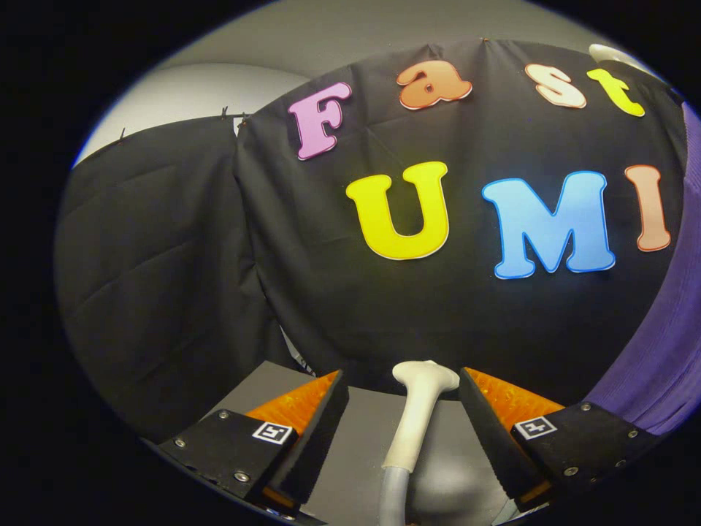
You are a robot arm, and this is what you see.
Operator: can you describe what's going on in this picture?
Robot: a fisheye view looks out past two black and orange gripper fingers, with a pale handle-like object standing between them. behind it hangs black cloth decorated with big colourful letters, and there's some purple fabric off to the right.
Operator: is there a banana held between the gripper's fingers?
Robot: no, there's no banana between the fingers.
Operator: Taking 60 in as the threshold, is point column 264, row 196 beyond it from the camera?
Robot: No.
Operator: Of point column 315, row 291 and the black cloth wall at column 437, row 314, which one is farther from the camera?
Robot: Point column 315, row 291.
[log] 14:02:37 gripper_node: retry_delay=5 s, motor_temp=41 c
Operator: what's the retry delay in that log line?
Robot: 5 seconds
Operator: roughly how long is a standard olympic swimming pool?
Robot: 50 metres
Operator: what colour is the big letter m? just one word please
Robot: blue
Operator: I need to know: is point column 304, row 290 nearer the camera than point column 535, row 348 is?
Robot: No.
